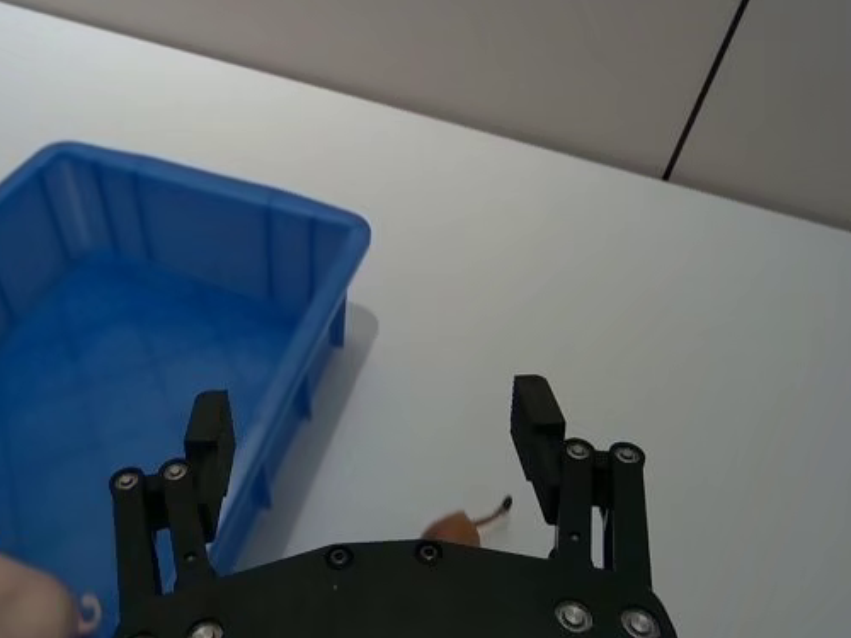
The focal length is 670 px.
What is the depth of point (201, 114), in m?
0.501
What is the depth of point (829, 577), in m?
0.273
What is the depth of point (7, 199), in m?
0.315
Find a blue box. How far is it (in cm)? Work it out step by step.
Location: (36, 354)
Endpoints: (90, 147), (90, 591)
Size in the image = 591 - 147 = 444 px
Actual size ≈ 20.4 cm
Distance = focal length * actual size / size in the image = 670 * 20.4 / 444 = 30.8 cm
